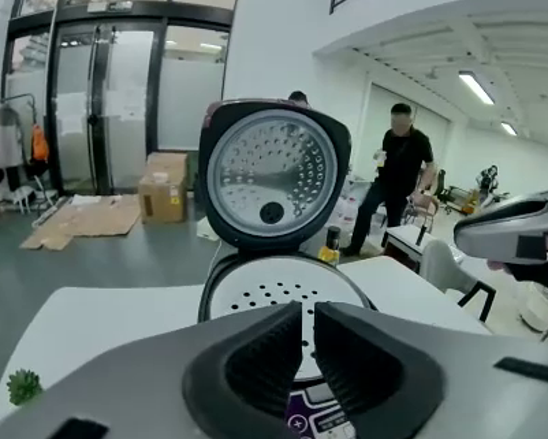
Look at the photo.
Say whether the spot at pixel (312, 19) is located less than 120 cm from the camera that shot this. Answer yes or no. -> No
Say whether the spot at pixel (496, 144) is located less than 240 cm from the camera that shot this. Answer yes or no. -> No
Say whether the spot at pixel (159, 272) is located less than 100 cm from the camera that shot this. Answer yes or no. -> No
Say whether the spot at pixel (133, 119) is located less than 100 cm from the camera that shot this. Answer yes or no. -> No
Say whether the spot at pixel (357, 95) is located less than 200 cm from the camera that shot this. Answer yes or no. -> No
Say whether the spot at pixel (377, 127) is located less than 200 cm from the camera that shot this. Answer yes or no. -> No
